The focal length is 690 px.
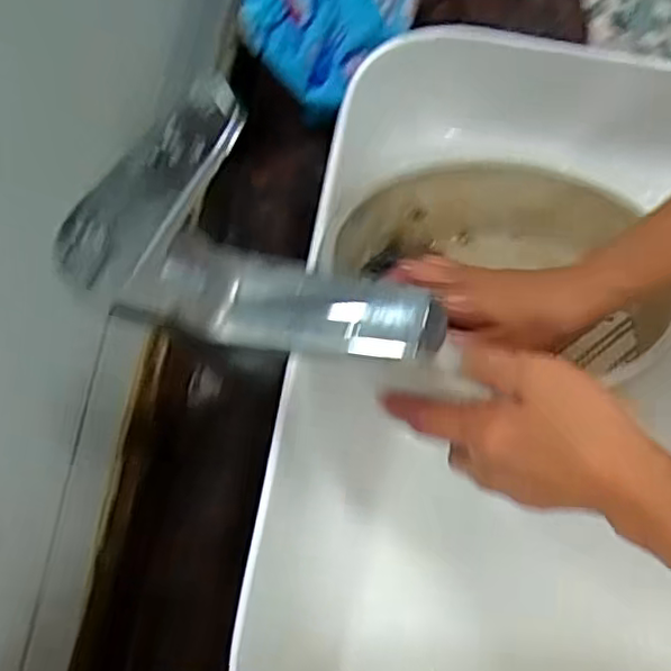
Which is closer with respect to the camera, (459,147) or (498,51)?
(498,51)

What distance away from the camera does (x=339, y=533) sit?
1.634 ft

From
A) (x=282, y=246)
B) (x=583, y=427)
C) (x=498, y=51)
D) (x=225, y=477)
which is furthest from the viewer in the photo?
(x=282, y=246)

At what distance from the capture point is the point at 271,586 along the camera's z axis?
48.3cm

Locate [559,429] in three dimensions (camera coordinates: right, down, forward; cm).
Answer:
(10.9, 4.6, 32.0)

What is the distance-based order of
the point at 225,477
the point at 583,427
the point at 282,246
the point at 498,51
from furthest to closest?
the point at 282,246, the point at 225,477, the point at 498,51, the point at 583,427

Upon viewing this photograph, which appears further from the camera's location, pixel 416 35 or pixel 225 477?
pixel 225 477

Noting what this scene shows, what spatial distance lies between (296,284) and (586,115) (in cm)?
30.5

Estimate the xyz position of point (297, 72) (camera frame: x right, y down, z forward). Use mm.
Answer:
(-22, -189, 548)

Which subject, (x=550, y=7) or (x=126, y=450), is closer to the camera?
(x=126, y=450)

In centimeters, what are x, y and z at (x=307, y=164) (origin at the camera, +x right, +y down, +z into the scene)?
(-1.9, -14.4, 63.6)

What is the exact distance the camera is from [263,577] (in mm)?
485

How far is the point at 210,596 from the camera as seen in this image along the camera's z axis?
52.3 cm

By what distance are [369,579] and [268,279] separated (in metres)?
0.26

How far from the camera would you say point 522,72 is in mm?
492

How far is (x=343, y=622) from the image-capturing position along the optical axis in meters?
0.48

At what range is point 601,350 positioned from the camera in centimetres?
45.1

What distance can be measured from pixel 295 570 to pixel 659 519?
279mm

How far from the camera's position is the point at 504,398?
1.120ft

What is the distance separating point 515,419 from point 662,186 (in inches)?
12.16

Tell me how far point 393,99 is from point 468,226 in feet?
0.34

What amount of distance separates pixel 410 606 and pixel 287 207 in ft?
1.17

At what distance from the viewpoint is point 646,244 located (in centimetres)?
39.5
